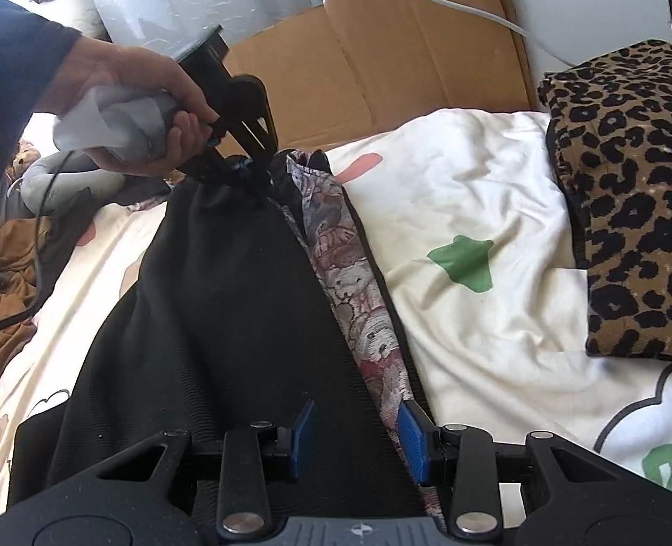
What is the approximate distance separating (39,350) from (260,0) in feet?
2.14

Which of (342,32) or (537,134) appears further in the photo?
(342,32)

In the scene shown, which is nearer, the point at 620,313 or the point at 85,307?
the point at 620,313

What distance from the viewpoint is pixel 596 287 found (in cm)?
17.6

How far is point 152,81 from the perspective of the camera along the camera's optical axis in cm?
24.1

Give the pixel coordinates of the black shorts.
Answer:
(218,314)

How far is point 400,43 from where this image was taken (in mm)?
452

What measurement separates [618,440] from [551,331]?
2.88 inches

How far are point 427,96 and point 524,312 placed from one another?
0.39 m

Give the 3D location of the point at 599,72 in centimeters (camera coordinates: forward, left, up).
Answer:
(25.9, -22.5, 18.5)

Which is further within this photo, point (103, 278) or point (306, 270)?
point (103, 278)

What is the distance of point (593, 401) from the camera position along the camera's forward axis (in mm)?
151

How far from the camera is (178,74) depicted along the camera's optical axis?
259 millimetres

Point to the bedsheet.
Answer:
(485, 208)

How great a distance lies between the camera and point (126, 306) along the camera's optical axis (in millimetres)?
353

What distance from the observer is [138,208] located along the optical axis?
28.98 inches

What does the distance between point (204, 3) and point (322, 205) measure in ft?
1.77

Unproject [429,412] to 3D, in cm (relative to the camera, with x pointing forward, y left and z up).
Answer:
(18.6, -4.6, -6.9)

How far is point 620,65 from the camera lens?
26.9 cm
